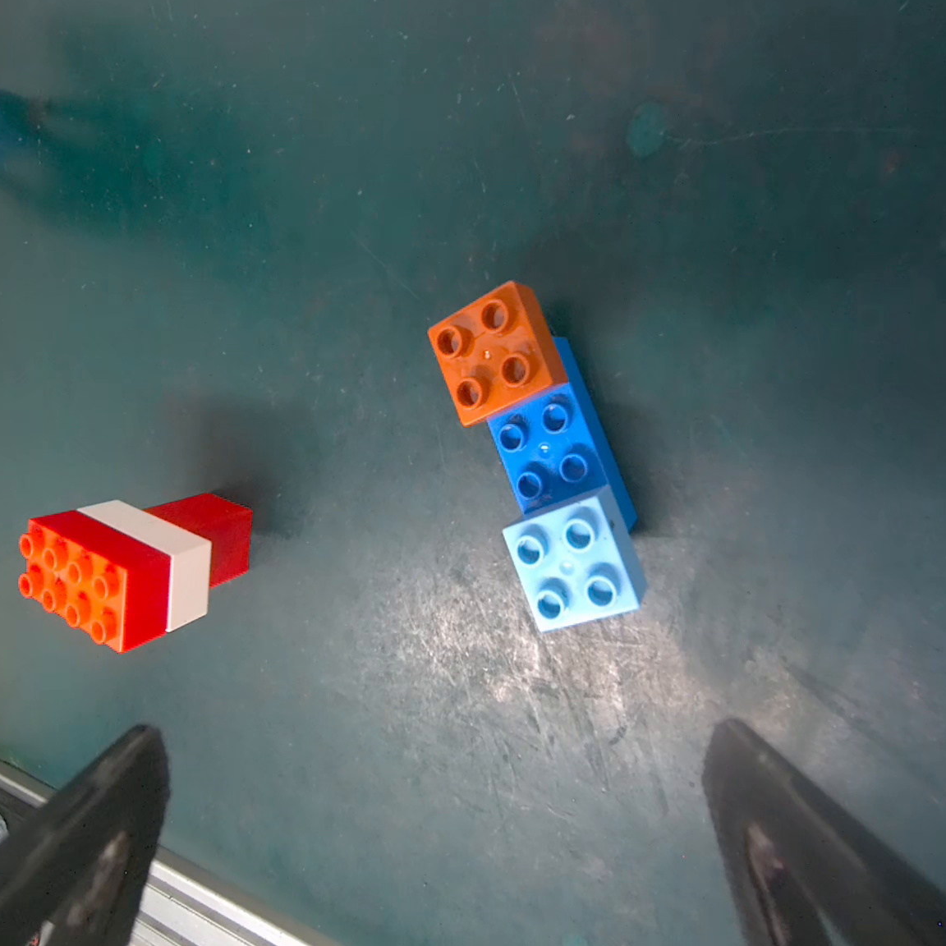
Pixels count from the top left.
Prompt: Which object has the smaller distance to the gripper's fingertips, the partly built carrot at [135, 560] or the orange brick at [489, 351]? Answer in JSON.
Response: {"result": "orange brick"}

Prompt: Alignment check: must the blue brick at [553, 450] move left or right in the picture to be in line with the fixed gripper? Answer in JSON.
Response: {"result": "left"}

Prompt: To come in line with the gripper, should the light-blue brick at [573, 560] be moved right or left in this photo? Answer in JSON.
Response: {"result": "left"}

